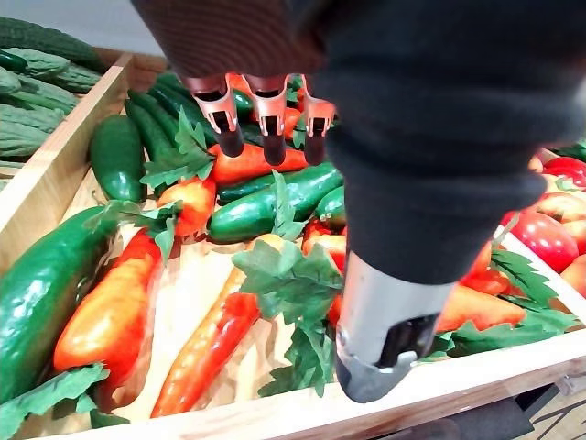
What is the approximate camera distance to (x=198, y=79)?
0.312 feet

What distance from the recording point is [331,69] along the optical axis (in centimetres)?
5.2

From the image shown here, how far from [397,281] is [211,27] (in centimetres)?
7.3

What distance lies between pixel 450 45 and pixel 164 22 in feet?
0.216

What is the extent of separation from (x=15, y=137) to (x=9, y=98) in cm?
7.4

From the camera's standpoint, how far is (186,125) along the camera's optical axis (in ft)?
0.883

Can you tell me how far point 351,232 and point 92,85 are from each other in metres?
0.496

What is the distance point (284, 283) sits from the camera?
0.496ft

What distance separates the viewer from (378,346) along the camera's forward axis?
0.241 ft

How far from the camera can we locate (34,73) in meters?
0.349

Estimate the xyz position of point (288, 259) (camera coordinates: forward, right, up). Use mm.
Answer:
(151, -7, -18)

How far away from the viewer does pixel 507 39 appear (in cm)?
3.9

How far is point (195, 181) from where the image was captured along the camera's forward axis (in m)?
0.264

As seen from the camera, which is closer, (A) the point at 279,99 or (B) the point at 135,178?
(A) the point at 279,99

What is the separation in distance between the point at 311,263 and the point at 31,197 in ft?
0.711

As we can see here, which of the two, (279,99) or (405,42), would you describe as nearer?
(405,42)

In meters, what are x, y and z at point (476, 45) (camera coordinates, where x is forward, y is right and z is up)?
(0.039, 0.025, 0.026)

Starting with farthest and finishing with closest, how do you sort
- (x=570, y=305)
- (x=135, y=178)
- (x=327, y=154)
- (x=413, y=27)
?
(x=135, y=178) > (x=570, y=305) > (x=327, y=154) > (x=413, y=27)

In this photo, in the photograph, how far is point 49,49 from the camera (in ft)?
1.262

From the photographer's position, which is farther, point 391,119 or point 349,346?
point 349,346

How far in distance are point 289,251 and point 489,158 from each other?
115 millimetres

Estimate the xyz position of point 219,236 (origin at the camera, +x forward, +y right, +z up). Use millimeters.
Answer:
(248, -74, -9)

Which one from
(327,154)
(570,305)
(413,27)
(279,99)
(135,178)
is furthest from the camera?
(135,178)
